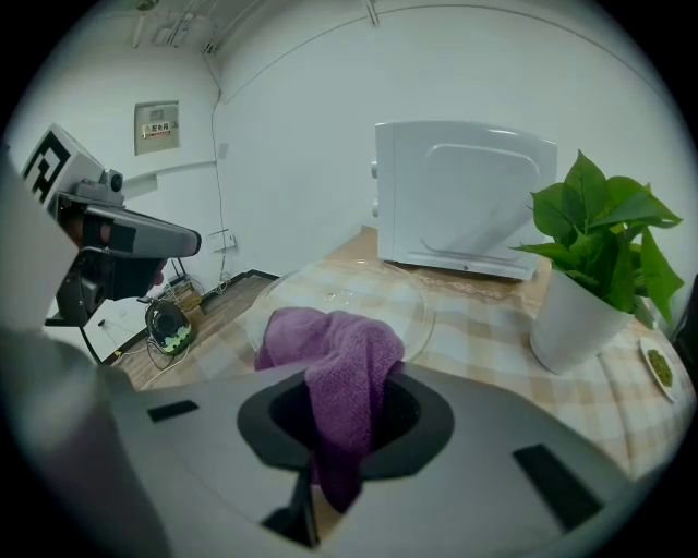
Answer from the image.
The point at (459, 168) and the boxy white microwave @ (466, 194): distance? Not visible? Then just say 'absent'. about 4.0 cm
